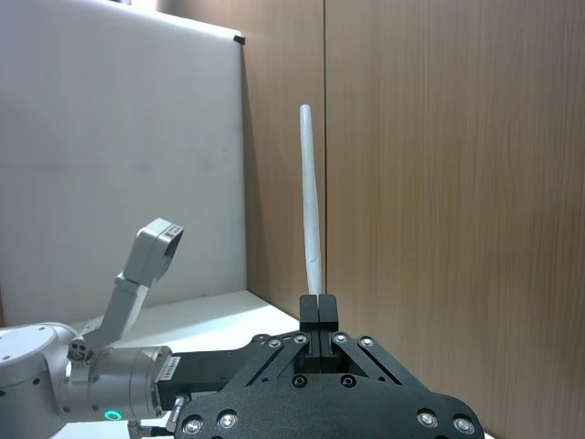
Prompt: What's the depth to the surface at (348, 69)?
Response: approx. 23.4 inches

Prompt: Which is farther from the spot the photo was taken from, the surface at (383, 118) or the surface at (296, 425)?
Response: the surface at (383, 118)

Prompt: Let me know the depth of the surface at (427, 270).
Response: approx. 19.5 inches

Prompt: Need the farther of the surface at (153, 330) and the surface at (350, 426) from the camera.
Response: the surface at (153, 330)

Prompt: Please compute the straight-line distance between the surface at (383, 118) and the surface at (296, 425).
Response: approx. 20.2 inches

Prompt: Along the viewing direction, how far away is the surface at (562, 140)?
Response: approx. 13.6 inches

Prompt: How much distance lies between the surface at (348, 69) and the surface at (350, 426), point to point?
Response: approx. 23.4 inches

